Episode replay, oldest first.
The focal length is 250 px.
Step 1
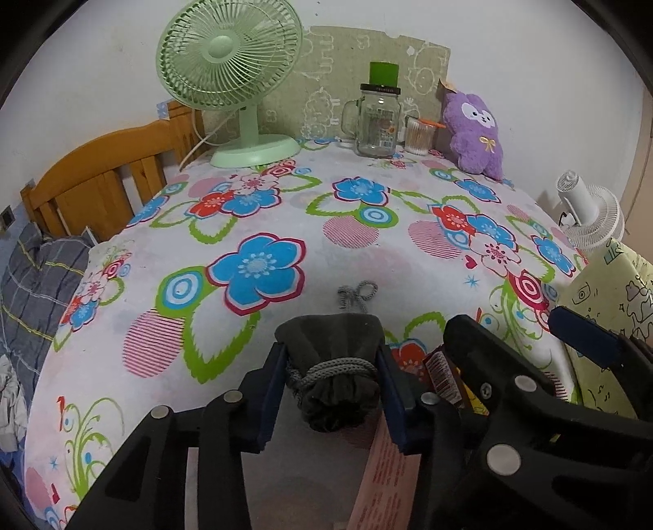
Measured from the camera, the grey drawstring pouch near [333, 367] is 3.8 in away.
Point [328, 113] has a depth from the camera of 18.5 in.
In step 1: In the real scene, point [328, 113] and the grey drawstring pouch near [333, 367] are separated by 22.1 in, point to point.
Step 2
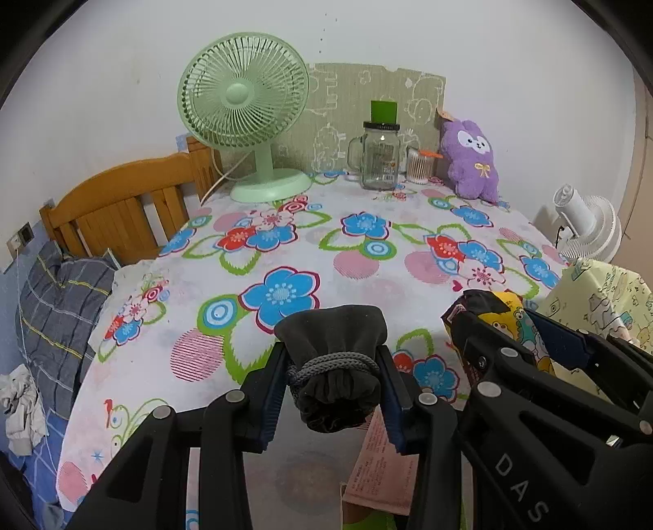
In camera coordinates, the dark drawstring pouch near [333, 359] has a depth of 3.7 in.
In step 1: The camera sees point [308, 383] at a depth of 3.8 in.
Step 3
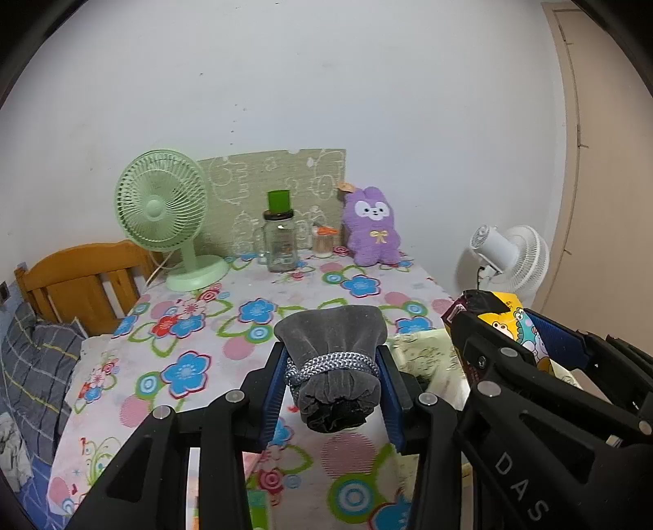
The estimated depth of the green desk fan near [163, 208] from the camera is 15.2 in.
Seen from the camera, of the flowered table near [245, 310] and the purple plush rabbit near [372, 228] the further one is the purple plush rabbit.
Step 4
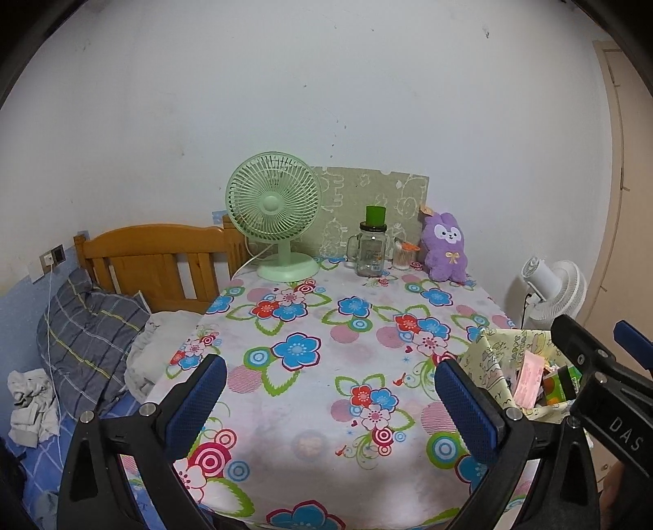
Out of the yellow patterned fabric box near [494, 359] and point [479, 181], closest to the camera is the yellow patterned fabric box near [494, 359].
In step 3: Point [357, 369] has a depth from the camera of 3.6 in.
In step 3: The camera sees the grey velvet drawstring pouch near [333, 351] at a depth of 3.9 in.
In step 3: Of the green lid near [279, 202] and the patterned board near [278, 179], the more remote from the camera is the patterned board.
